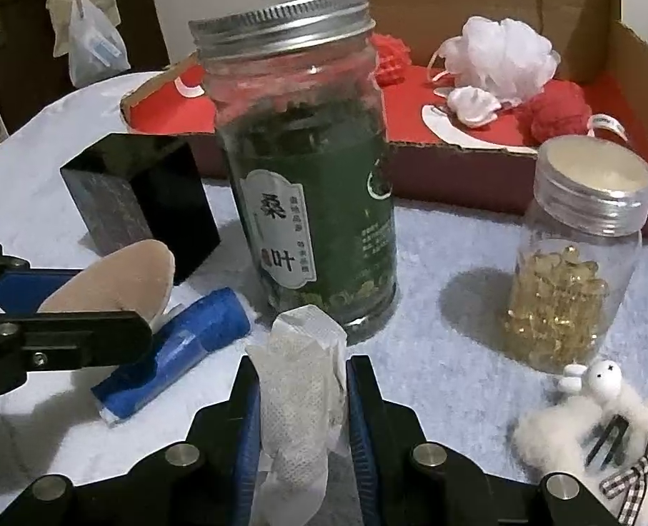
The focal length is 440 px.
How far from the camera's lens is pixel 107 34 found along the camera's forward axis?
1154mm

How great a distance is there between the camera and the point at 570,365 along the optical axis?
139 millimetres

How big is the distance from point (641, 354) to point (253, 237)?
16.1 centimetres

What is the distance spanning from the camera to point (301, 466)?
0.345 feet

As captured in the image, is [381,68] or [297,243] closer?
[297,243]

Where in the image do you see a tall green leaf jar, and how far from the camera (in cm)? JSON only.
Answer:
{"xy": [312, 174], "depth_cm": 12.8}

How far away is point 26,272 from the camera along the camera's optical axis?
0.463ft

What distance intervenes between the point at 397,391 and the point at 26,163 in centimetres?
46.0

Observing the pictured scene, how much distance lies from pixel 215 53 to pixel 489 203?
16.0 cm

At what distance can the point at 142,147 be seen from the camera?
0.663ft

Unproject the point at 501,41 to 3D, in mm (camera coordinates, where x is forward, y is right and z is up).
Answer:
(296, 142, 173)

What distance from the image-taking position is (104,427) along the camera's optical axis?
0.153 meters

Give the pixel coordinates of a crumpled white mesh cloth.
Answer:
(297,410)

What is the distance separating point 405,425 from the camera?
0.292 feet

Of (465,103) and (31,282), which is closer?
(31,282)

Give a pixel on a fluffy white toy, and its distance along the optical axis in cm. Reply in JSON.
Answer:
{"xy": [604, 437], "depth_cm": 11.4}

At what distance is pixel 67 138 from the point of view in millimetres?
433

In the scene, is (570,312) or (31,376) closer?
(570,312)

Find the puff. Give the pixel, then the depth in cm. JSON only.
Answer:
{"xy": [119, 276], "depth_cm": 14.6}

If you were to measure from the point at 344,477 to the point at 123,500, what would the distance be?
85 millimetres

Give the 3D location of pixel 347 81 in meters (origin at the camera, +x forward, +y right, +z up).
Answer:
(0.117, 0.007, 0.051)

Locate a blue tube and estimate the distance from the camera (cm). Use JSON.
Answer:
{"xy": [177, 355], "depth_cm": 16.4}
